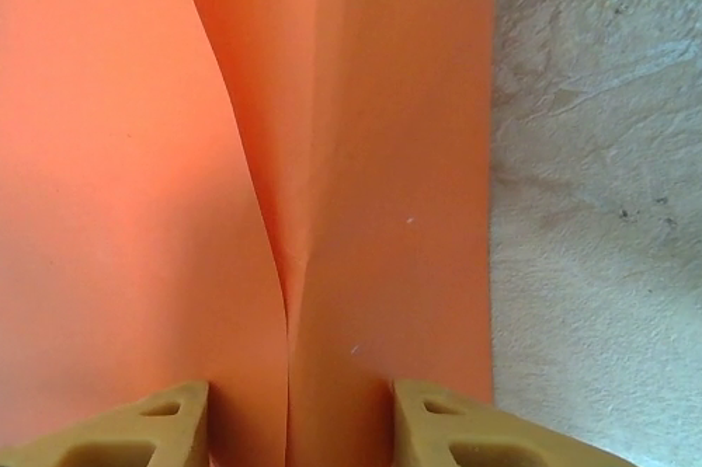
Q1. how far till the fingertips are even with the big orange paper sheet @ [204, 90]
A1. 2.3 cm

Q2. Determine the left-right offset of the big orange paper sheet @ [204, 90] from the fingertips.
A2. 1.8 cm left

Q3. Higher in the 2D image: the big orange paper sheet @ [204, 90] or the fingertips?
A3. the big orange paper sheet @ [204, 90]

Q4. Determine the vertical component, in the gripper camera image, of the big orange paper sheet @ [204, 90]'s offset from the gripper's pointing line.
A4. 4.8 cm up

